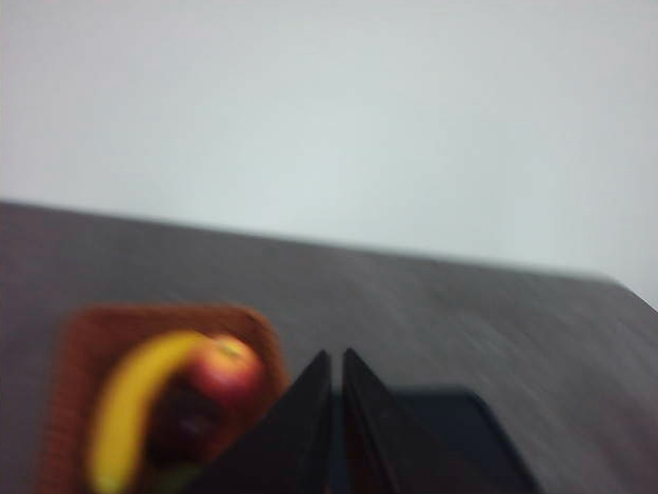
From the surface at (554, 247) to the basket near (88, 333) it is 91.9 centimeters.
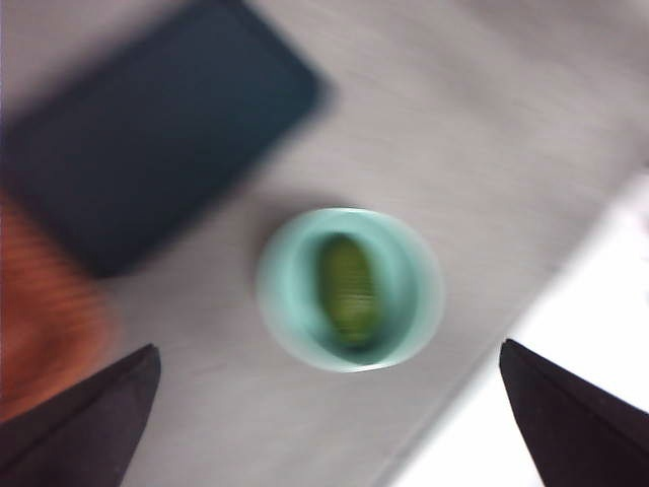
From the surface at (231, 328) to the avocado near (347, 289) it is 10.2 centimeters.
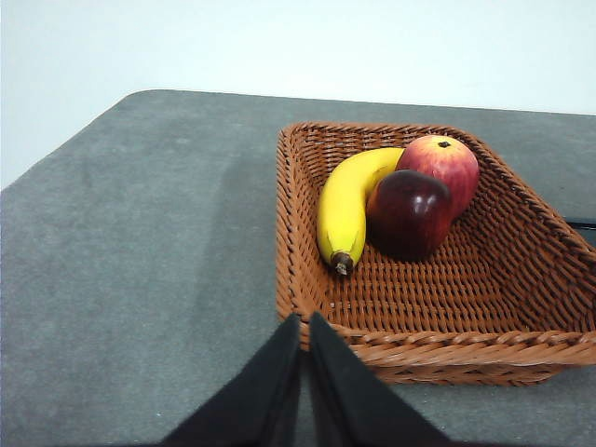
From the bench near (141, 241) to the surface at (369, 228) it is 18.7 centimeters.
